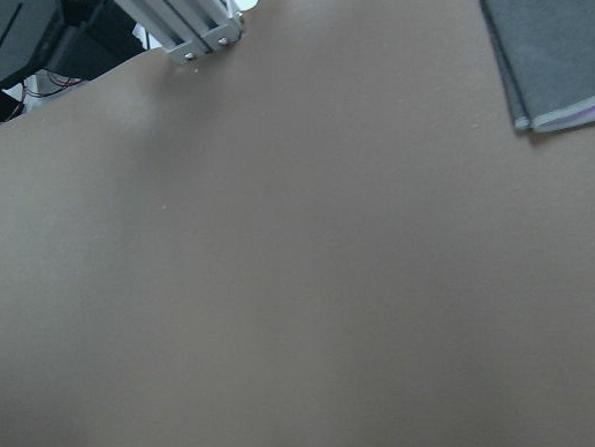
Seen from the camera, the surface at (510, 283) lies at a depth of 33.1cm.
